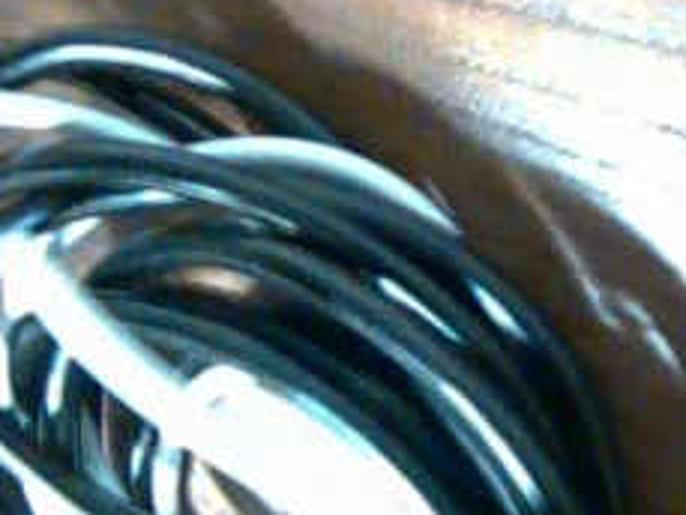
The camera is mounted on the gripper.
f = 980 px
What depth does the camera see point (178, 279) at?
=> 10.9 centimetres.
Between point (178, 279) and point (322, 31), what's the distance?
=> 3.0 centimetres.
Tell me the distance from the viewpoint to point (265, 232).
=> 9.8 centimetres.
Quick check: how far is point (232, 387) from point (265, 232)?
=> 1.8 centimetres.
